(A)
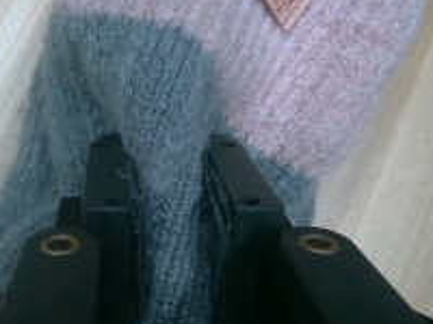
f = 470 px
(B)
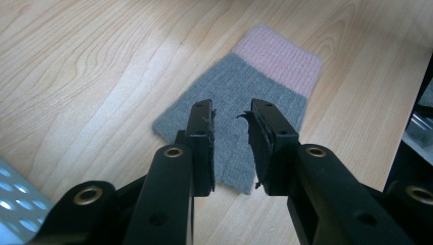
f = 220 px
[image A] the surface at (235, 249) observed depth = 8.1 cm
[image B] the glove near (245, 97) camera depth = 20.0 cm
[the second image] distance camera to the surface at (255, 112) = 10.1 cm
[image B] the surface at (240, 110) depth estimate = 19.3 cm
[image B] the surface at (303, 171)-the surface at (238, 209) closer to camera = the surface at (303, 171)
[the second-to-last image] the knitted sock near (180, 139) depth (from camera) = 9.0 cm
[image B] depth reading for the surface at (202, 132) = 8.3 cm
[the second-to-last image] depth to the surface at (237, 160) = 9.5 cm
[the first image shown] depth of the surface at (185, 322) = 8.5 cm
